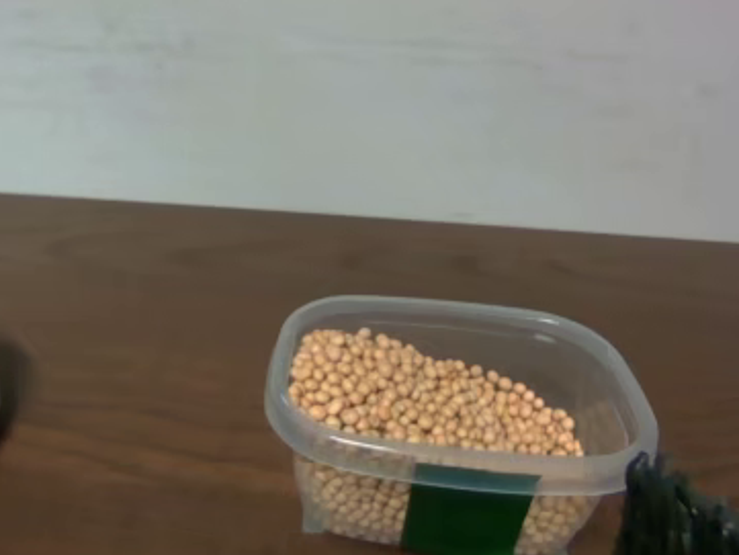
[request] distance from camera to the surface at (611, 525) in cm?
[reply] roughly 31.8 cm
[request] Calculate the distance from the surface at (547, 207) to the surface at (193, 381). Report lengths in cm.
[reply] roughly 37.0 cm
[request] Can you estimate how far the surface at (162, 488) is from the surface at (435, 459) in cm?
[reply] roughly 14.3 cm
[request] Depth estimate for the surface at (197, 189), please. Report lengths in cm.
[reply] roughly 60.0 cm
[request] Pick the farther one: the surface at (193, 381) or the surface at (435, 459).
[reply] the surface at (193, 381)
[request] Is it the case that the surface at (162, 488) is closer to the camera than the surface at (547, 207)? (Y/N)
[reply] Y
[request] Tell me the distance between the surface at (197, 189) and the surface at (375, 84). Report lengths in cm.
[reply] roughly 18.4 cm
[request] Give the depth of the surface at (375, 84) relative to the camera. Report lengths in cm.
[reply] roughly 55.9 cm
